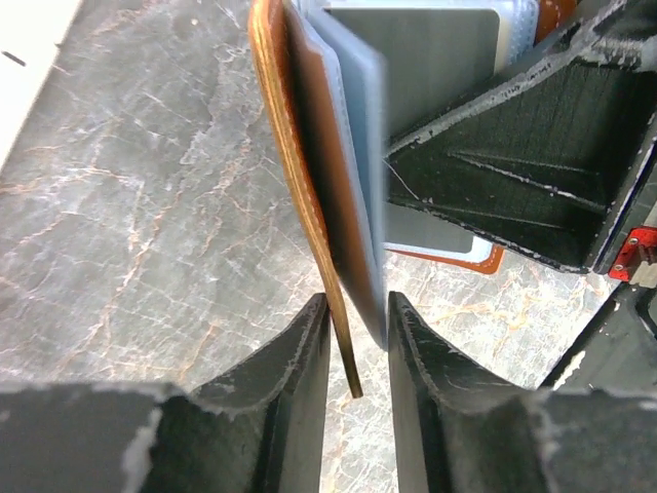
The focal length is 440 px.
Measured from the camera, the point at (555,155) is 4.8 inches away.
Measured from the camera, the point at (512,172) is 5.0 inches away.
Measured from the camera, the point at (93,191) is 9.0 inches away.
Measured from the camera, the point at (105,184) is 9.0 inches away.
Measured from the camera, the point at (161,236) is 9.2 inches away.
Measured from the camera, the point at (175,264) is 9.2 inches away.
